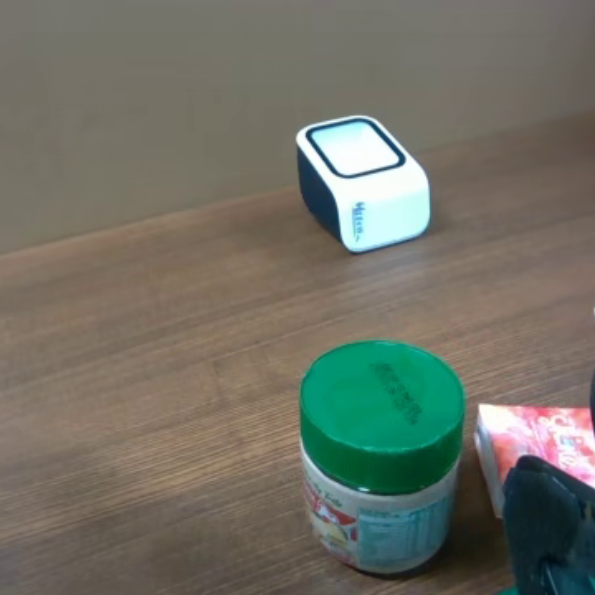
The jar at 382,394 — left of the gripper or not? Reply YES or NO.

NO

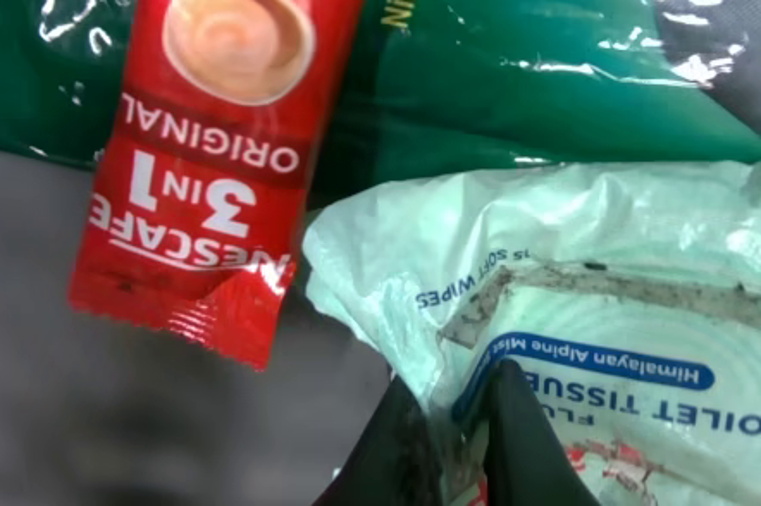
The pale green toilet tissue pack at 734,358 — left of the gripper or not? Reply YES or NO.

NO

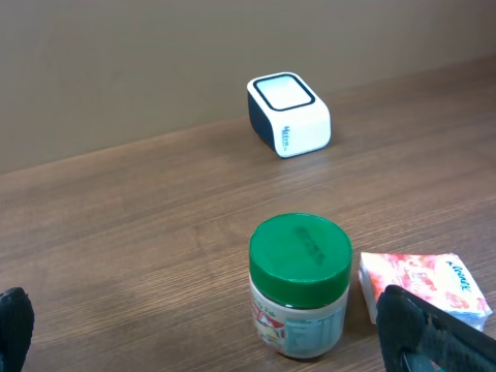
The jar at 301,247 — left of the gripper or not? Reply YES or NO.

NO

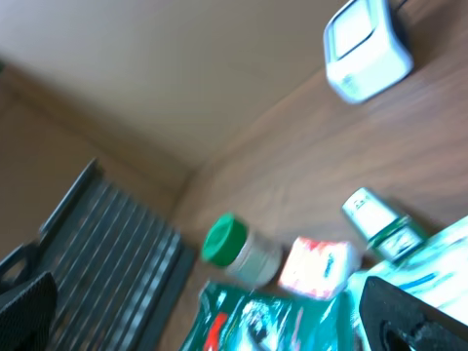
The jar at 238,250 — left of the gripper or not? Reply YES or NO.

NO

